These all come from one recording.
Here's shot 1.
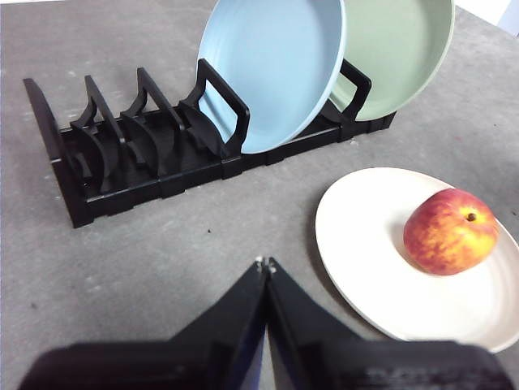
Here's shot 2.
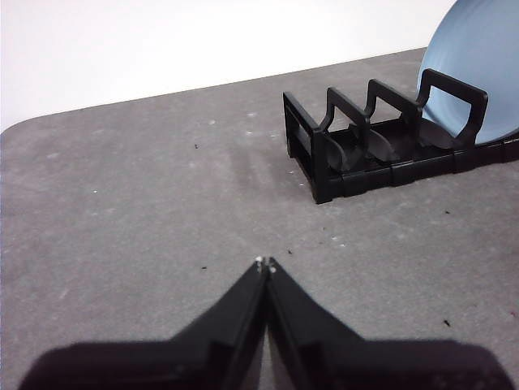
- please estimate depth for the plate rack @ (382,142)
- Approximately 0.40 m.
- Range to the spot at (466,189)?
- Approximately 0.36 m.
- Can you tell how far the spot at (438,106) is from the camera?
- Approximately 0.45 m.
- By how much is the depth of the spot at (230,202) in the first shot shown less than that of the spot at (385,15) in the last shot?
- 0.39 m.
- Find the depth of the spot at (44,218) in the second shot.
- Approximately 0.40 m.
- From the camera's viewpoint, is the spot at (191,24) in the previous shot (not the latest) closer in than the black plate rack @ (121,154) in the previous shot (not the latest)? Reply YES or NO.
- NO.
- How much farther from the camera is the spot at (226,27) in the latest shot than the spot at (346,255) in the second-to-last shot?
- 0.38 m.
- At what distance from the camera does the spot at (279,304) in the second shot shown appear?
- Approximately 0.09 m.
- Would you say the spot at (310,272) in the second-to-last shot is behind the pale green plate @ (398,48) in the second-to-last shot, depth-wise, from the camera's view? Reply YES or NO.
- NO.
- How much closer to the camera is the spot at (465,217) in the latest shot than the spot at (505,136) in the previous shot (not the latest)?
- 0.22 m.
